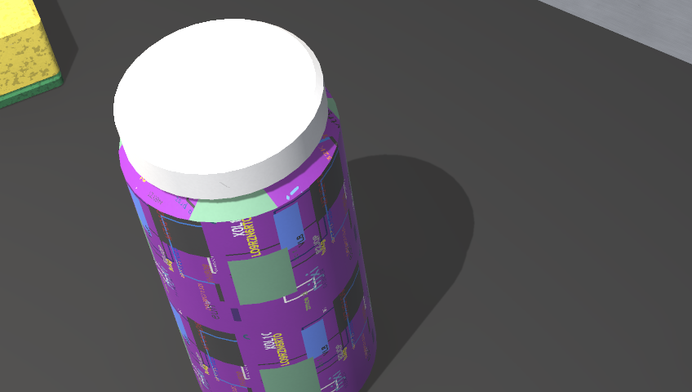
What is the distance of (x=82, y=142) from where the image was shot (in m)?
0.60

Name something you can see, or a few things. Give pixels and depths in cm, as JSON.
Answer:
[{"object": "jar", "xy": [248, 207], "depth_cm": 40.0}]

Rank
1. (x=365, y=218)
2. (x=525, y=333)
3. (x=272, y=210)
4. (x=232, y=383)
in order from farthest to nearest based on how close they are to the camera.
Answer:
1. (x=365, y=218)
2. (x=525, y=333)
3. (x=232, y=383)
4. (x=272, y=210)

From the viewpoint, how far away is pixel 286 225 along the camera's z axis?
0.41 meters

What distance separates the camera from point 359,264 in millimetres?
462

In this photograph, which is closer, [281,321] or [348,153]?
[281,321]

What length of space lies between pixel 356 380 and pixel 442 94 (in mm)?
151

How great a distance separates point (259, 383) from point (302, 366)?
0.02 meters

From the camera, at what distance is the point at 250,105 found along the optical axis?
40.0cm

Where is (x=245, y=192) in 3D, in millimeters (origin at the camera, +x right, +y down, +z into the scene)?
(-28, -1, 396)

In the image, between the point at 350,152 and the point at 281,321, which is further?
the point at 350,152

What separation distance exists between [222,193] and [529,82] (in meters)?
0.23

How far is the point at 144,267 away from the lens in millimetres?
550

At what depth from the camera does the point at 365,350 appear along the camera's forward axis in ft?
1.60

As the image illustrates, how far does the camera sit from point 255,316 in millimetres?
437

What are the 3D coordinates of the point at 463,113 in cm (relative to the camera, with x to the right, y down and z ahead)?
(4.9, -3.4, 58.3)

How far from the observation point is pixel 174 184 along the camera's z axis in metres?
0.40

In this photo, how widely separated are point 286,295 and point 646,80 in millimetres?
222
